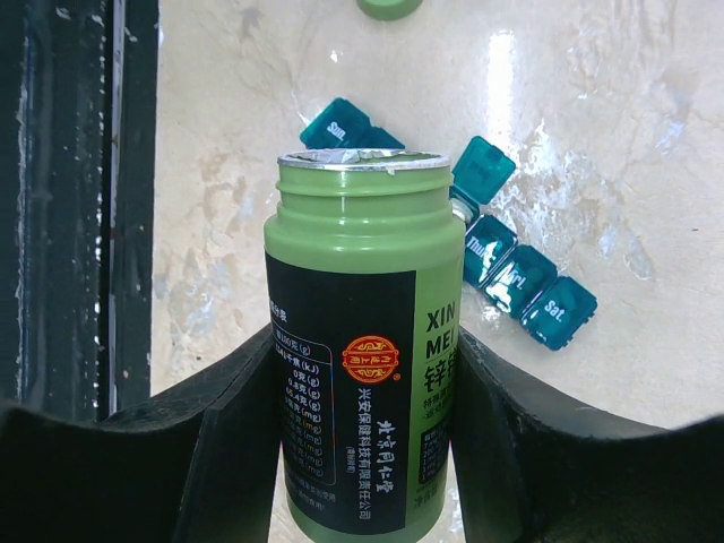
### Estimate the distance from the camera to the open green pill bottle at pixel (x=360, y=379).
roughly 9.8 cm

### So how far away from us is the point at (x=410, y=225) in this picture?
roughly 9.1 cm

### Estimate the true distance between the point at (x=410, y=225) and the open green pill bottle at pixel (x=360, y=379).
roughly 3.5 cm

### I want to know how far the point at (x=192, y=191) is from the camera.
roughly 31.7 cm

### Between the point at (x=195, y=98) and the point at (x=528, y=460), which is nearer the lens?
the point at (x=528, y=460)

